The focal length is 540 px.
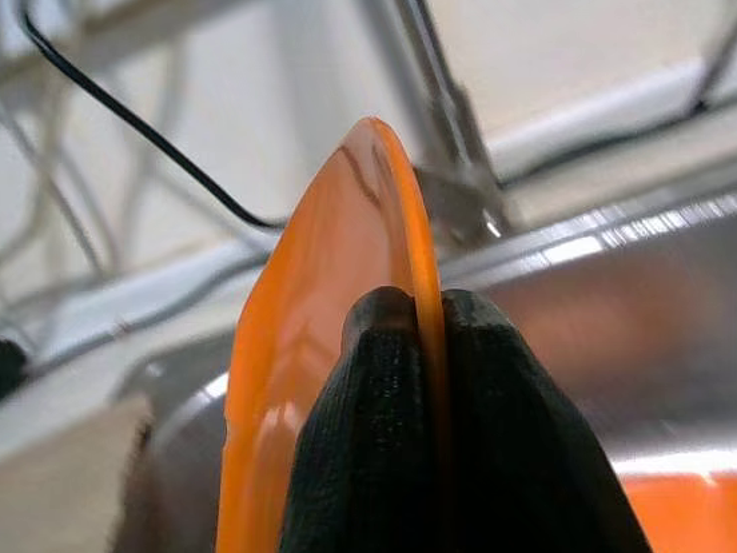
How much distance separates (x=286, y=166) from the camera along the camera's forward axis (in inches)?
15.16

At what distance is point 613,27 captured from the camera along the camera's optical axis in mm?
337

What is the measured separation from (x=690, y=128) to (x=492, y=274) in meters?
0.176

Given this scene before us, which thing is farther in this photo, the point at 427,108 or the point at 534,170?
the point at 534,170

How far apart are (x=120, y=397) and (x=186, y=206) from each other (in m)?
0.143

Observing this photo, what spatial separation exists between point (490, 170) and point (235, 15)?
194 millimetres

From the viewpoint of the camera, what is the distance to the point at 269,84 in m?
0.358

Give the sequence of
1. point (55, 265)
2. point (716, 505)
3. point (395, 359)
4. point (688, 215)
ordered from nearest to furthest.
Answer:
point (395, 359), point (688, 215), point (716, 505), point (55, 265)

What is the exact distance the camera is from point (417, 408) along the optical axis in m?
0.065

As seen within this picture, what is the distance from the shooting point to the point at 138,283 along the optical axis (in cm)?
43.0

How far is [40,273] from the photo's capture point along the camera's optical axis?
0.426 meters

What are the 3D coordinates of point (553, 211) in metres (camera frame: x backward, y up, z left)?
(-0.336, 0.041, -0.117)

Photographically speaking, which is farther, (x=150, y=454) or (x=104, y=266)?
(x=104, y=266)

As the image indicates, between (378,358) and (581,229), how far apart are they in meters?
0.273

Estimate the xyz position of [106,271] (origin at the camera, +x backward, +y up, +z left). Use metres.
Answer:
(-0.430, 0.004, 0.209)

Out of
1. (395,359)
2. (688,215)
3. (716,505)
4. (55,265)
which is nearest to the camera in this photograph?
(395,359)

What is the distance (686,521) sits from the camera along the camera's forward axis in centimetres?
33.4

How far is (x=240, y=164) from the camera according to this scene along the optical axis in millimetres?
385

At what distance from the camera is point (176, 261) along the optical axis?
0.424m

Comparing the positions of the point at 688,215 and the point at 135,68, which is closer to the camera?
the point at 688,215

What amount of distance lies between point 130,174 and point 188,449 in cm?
20.0

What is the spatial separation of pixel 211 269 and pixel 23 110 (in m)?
0.163

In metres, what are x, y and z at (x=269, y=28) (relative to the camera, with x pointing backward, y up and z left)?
(-0.340, 0.160, 0.064)
